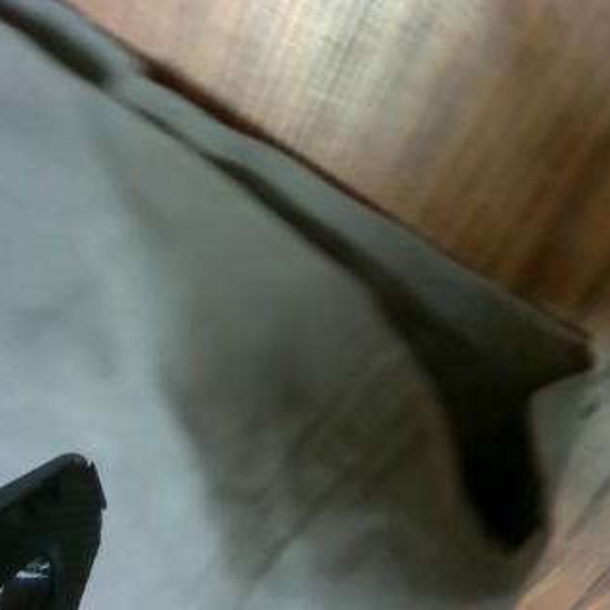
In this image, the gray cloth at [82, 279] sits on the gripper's left.
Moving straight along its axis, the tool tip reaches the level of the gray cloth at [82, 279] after 1.3 inches.
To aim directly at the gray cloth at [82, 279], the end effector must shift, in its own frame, up.
